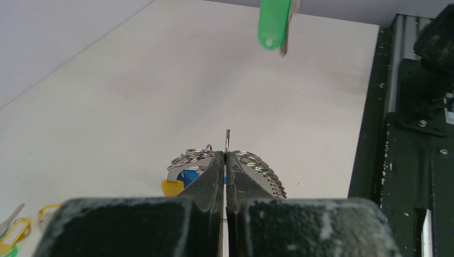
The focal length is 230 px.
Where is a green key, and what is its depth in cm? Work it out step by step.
Position in the image: (270, 10)
Endpoints: (258, 21), (286, 26)
Size in pixels = √((286 − 258)² + (26 − 21)²) = 28 px
Actual size ≈ 2.1 cm
Depth = focal length × actual size / size in pixels = 230 × 2.1 / 28 = 17.2 cm
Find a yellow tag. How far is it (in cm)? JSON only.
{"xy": [16, 231], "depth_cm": 32.6}
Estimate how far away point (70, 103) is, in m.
0.494
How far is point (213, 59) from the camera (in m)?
0.551
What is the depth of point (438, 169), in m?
0.334
